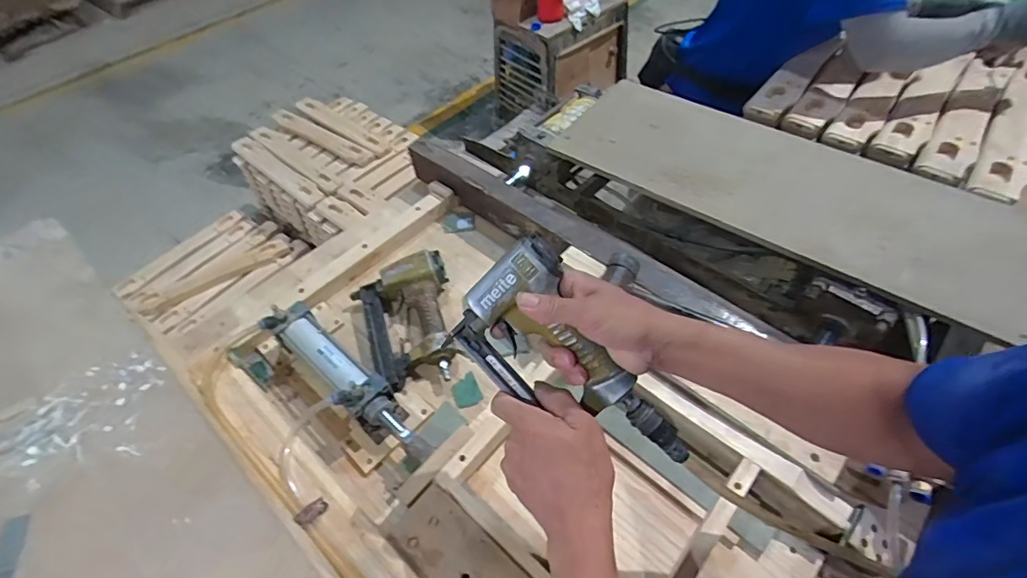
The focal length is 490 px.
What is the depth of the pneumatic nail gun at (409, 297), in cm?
78.3
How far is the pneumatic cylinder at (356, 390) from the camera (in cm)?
69.4
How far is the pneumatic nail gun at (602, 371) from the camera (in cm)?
46.8
